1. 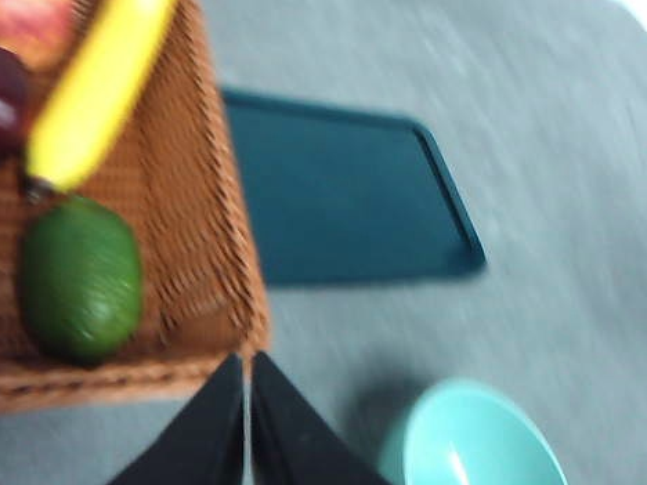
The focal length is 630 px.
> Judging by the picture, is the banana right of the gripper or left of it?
left
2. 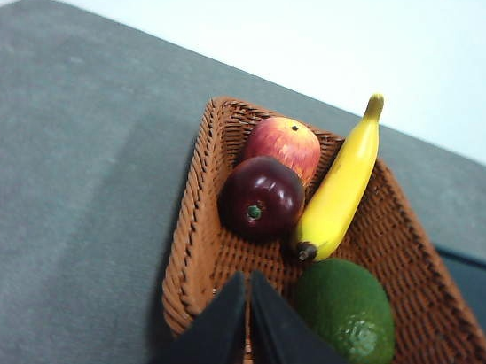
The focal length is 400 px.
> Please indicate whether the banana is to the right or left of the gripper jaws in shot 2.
right
